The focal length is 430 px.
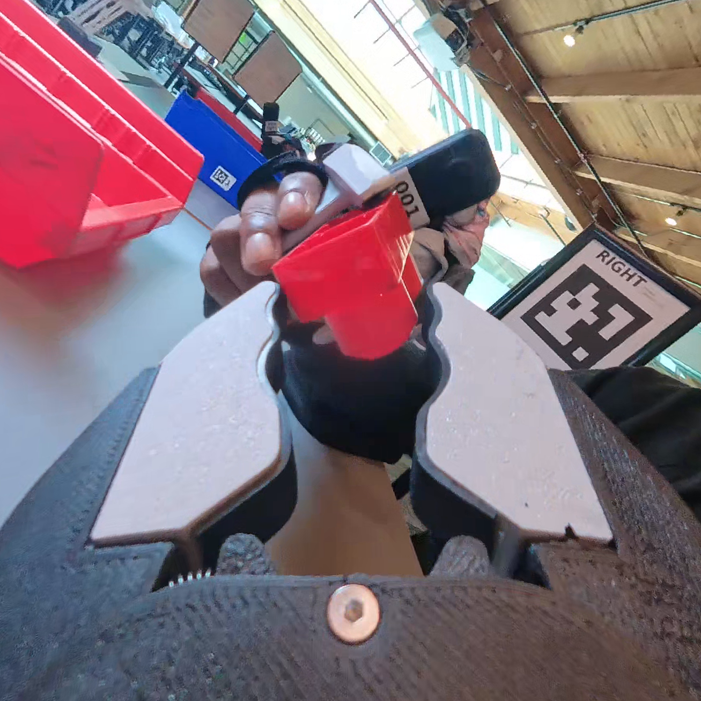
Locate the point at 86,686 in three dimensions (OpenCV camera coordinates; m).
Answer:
(-0.027, 0.034, 0.047)

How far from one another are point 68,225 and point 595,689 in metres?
0.304

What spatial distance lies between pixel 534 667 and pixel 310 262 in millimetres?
96

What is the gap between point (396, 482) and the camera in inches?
28.69

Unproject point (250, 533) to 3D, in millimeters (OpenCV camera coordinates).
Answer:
(-16, 29, 73)

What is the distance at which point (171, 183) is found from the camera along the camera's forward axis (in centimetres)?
42.8

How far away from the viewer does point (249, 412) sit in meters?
0.083

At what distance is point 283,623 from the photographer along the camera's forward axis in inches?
2.03

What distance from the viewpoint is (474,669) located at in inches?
1.90

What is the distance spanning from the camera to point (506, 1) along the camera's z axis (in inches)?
158.98

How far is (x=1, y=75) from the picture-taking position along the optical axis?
8.54 inches

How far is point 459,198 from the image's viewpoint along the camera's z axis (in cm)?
26.7

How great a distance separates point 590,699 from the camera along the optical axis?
4.6 centimetres

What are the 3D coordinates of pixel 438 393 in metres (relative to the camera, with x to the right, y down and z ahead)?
(0.018, 0.008, 0.087)
